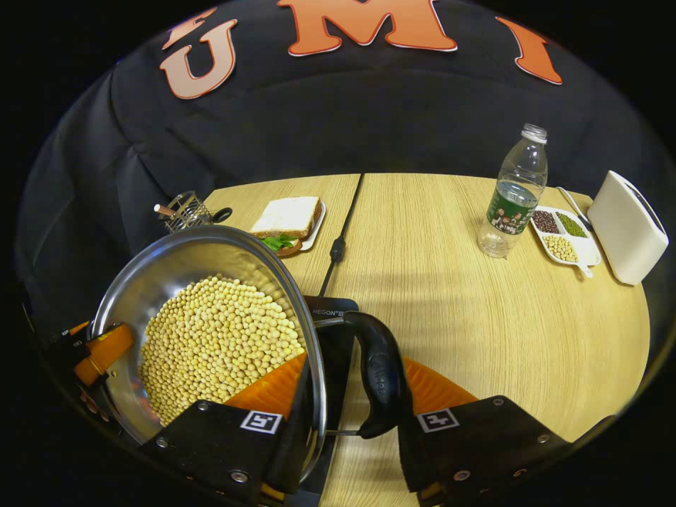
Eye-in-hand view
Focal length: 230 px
Which is at a greater distance from the camera, the wooden table at x=459, y=317 or the pot at x=175, y=260? The wooden table.
Which is at a greater distance from the camera, the point at x=478, y=260 or the plate at x=310, y=238? The plate at x=310, y=238.
Which is at a greater distance from the camera, the point at x=187, y=259 or the point at x=456, y=156? The point at x=456, y=156.
